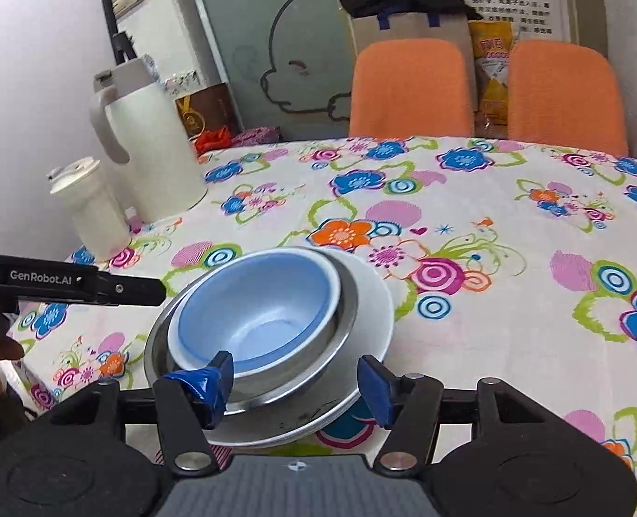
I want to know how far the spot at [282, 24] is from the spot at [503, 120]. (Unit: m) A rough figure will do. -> 1.1 m
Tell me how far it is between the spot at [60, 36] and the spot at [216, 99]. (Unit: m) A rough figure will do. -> 1.2 m
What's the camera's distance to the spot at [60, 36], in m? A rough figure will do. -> 0.5 m
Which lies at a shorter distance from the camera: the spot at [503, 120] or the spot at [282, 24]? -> the spot at [503, 120]
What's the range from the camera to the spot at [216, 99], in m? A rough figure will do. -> 1.6 m
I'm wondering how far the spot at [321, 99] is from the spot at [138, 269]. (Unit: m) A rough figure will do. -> 1.4 m
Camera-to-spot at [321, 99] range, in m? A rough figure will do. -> 1.6 m
